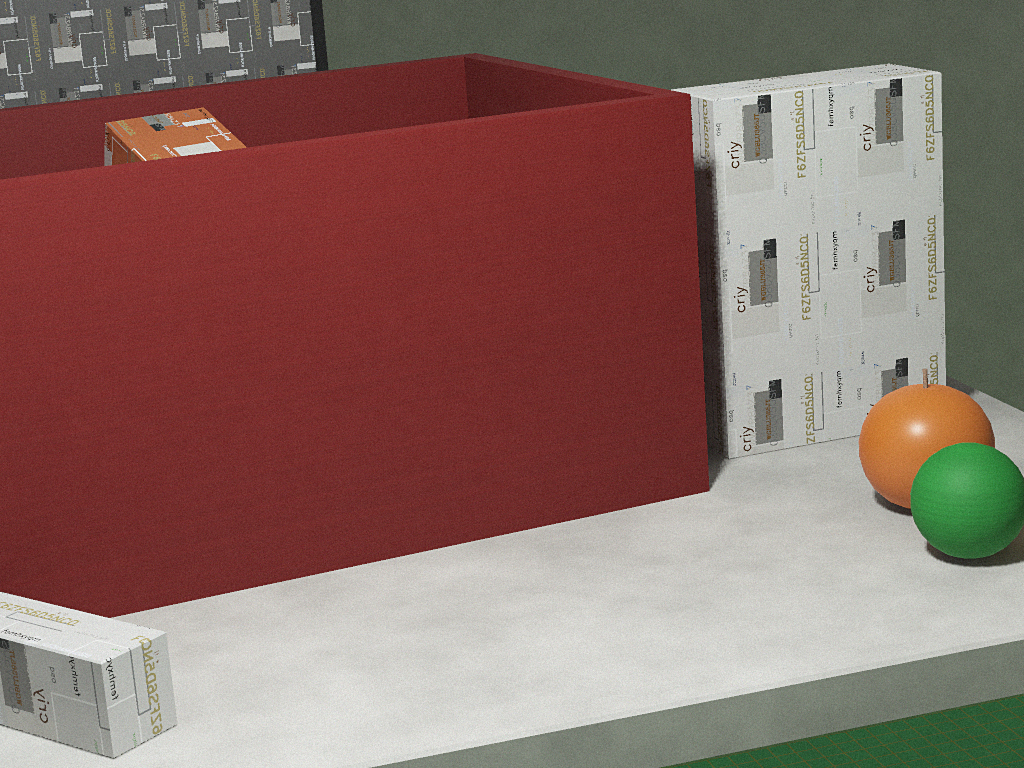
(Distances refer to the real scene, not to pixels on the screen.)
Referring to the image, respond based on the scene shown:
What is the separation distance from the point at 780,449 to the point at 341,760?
0.44 metres

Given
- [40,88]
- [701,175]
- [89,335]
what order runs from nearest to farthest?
1. [89,335]
2. [701,175]
3. [40,88]

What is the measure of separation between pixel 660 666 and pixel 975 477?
189mm

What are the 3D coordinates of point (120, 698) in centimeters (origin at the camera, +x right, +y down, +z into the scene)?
(-16.3, 13.1, 84.4)

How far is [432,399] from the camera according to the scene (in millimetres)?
1045

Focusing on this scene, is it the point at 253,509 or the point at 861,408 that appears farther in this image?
the point at 861,408

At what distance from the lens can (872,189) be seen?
45.88 inches

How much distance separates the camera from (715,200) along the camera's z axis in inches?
44.74

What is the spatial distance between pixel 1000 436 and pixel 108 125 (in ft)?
1.79

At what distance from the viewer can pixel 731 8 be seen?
391.0 cm

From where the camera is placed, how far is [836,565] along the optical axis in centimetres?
100.0

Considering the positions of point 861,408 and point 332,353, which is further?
point 861,408

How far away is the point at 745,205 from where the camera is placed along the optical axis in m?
1.14

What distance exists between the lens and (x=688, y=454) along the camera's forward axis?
3.650 ft

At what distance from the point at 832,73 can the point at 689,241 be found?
0.18 metres

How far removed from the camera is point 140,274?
97.0 centimetres

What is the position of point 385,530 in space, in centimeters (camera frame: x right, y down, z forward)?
(-6.5, 7.6, 105.0)
